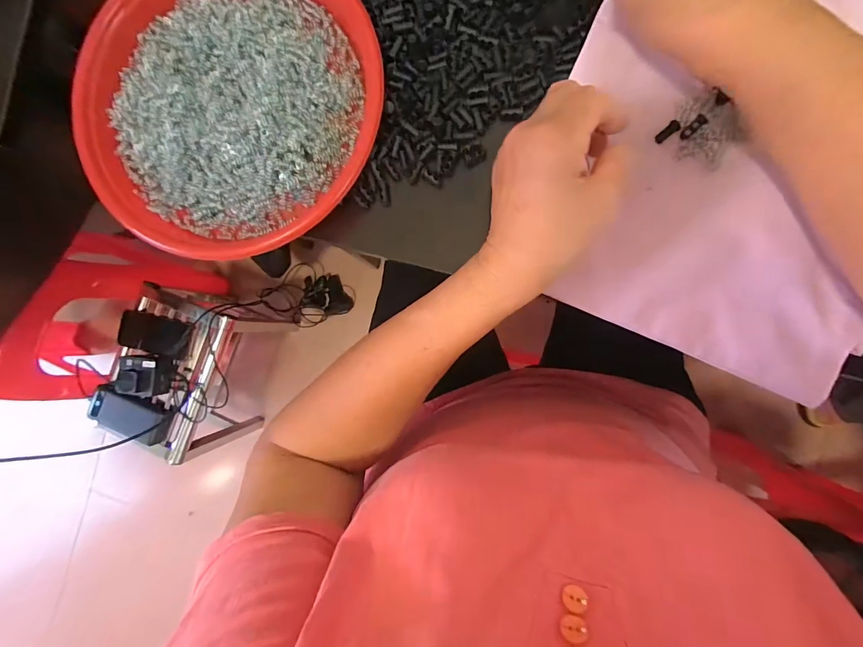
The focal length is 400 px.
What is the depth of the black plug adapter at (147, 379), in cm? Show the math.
Edges: (114, 377), (174, 377)
Real span ≈ 11.7 cm
Span in the image = 174 - 114 = 60 px
Depth = focal length * real span / span in the image = 400 * 11.7 / 60 = 78.0 cm
